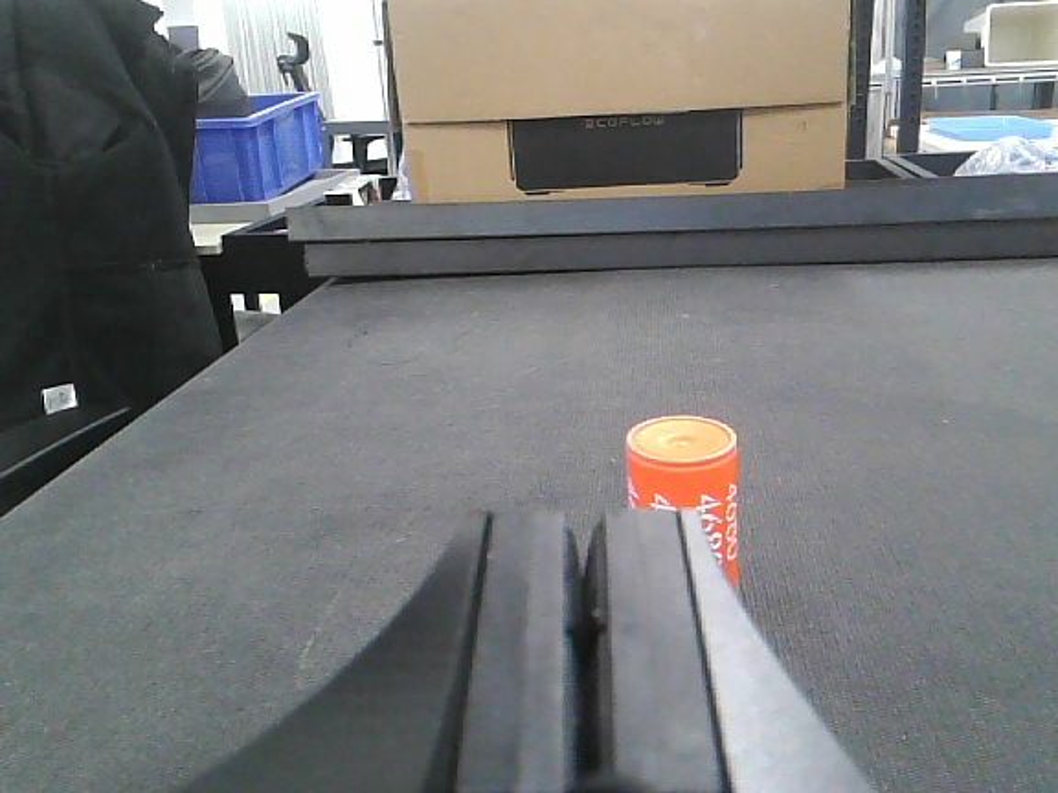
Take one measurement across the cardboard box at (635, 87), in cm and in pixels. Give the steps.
True size: about 45.5 cm
Endpoints: (402, 100), (846, 77)
Size in the image = sqrt((846 - 402)^2 + (100 - 77)^2) = 445 px
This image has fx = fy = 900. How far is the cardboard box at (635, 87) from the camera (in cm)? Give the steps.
Depth = focal length * true size / size in the image = 900 * 45.5 / 445 = 92.0 cm
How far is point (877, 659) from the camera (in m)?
0.363
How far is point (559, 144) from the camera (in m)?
0.924
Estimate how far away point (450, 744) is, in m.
0.068
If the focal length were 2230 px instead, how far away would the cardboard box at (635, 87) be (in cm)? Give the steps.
Depth = focal length * true size / size in the image = 2230 * 45.5 / 445 = 228.0 cm
